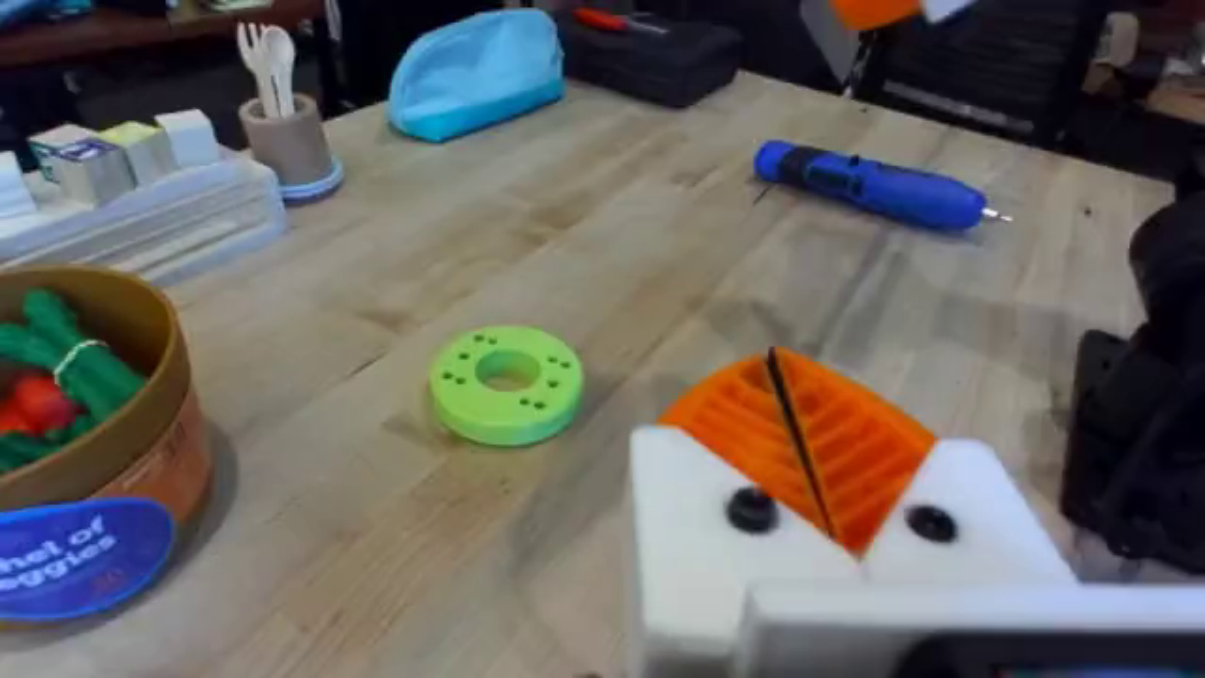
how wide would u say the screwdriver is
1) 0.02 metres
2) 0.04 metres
2) 0.04 metres
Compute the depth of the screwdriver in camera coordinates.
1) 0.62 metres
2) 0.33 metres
1) 0.62 metres
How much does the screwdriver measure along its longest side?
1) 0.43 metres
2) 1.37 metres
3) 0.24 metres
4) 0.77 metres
3) 0.24 metres
